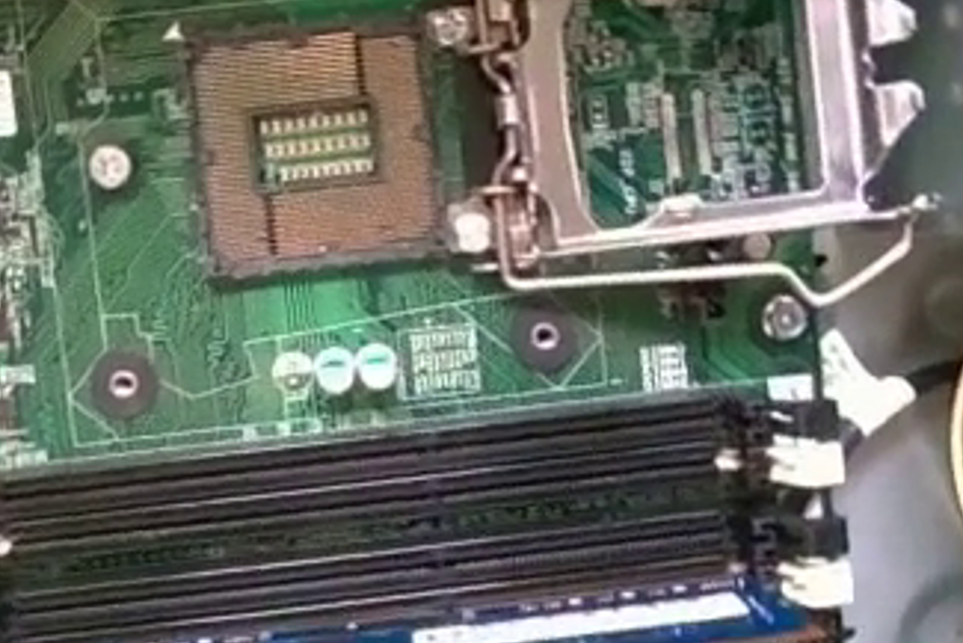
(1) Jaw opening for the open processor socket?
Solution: 40 mm.
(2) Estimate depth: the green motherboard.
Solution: 207 mm.
